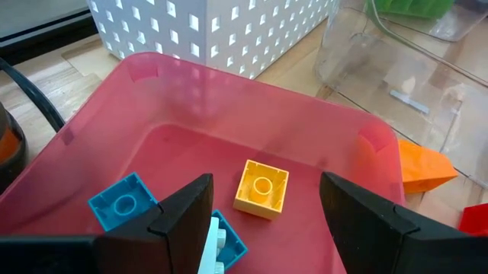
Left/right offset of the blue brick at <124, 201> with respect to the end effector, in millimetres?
Left by 88 millimetres.
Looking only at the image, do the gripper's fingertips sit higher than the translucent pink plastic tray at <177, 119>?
No.
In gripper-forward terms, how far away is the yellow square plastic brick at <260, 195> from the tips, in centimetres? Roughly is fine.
5 centimetres.
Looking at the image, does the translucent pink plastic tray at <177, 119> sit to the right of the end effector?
No.
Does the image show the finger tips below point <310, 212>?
No.
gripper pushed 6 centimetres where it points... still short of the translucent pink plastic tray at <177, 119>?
Yes.
